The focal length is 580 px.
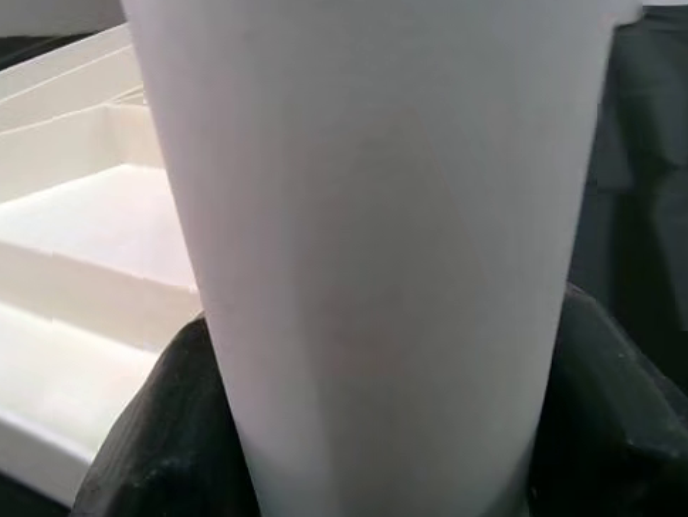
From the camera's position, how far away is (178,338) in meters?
0.07

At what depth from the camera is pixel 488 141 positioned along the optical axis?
0.05m

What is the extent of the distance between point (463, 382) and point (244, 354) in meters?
0.02

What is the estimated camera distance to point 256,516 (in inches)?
2.63

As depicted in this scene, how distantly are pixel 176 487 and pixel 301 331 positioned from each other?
2.0 cm

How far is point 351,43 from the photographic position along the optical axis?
0.161ft

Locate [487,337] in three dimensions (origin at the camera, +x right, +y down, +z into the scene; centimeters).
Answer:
(1.3, 0.7, 5.3)

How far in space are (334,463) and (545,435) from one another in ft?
0.07

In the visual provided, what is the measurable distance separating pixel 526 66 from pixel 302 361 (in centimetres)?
3.3

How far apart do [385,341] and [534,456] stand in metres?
0.03

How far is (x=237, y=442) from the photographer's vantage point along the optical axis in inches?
2.46

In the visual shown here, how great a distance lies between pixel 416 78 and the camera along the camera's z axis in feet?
0.17

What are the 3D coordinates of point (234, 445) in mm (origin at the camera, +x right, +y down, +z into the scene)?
(-12, 20, 62)

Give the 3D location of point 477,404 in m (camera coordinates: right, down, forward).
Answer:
(0.012, 0.014, 0.054)

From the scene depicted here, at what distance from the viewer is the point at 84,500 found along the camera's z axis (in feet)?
0.19

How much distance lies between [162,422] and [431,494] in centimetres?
2.9

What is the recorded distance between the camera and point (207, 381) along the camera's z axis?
6.3 cm

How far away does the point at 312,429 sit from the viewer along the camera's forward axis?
2.17 inches
